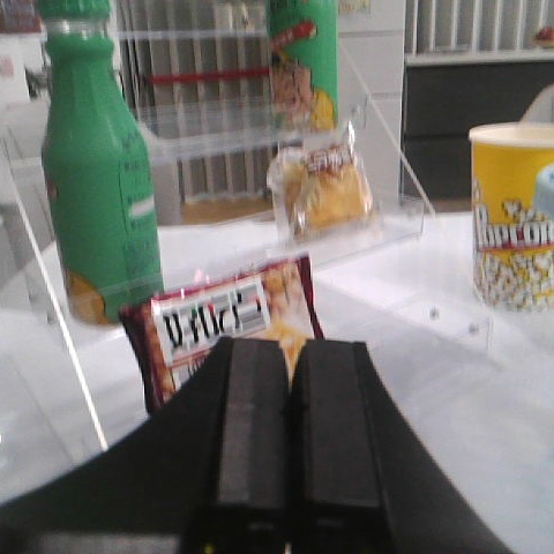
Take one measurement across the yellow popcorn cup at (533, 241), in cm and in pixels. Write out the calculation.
True span ≈ 20.3 cm
Edges: (533, 124), (533, 309)
Span in pixels = 309 - 124 = 185 px
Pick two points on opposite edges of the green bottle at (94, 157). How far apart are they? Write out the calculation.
True span ≈ 6.3 cm
Edges: (43, 167), (146, 149)
Span in pixels = √((146 - 43)² + (167 - 149)²) = 105 px
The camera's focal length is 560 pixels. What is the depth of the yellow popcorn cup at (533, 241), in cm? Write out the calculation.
Depth = focal length × true span / span in pixels = 560 × 20.3 / 185 = 61.4 cm
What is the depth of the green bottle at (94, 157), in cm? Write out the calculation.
Depth = focal length × true span / span in pixels = 560 × 6.3 / 105 = 33.6 cm
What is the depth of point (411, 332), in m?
0.569
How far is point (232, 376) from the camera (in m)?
0.101
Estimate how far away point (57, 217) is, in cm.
36.5
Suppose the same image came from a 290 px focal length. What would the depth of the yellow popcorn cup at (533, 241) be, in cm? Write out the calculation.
Depth = focal length × true span / span in pixels = 290 × 20.3 / 185 = 31.8 cm
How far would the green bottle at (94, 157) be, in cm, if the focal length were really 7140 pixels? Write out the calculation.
Depth = focal length × true span / span in pixels = 7140 × 6.3 / 105 = 428.4 cm
